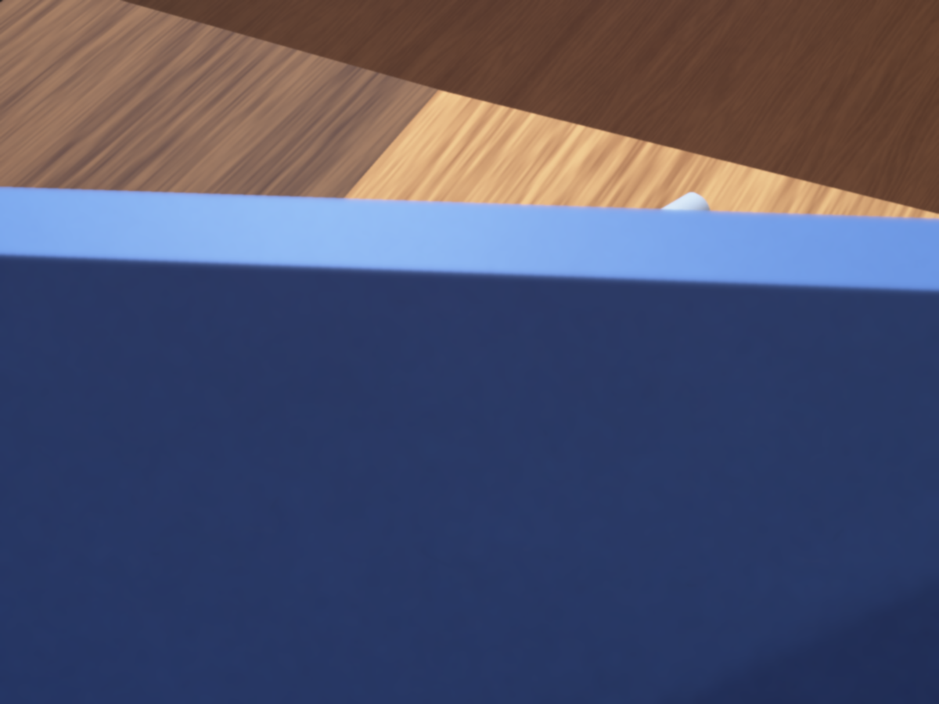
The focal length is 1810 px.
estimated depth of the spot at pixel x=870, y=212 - 16 inches.
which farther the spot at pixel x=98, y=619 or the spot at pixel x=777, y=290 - The spot at pixel x=98, y=619.
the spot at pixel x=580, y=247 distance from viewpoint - 8 inches.
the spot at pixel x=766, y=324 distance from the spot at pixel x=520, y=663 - 3 inches.
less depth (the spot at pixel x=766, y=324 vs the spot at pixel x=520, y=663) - The spot at pixel x=766, y=324.
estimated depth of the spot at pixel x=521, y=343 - 8 inches.
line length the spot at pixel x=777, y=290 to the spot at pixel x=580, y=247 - 1 inch.
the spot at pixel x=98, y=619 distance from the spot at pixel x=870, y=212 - 8 inches.
